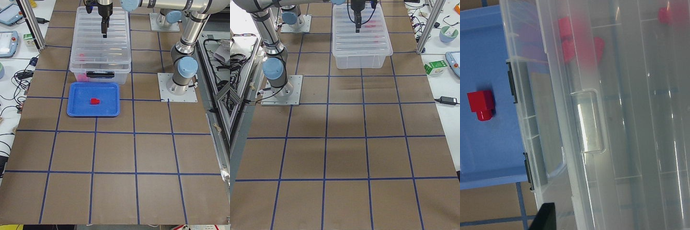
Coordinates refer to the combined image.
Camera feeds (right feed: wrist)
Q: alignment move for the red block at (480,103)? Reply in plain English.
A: Move 25.1 cm left and 5.8 cm up to align with the red block at (480,103).
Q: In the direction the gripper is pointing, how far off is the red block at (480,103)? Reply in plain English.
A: 29.0 cm or so.
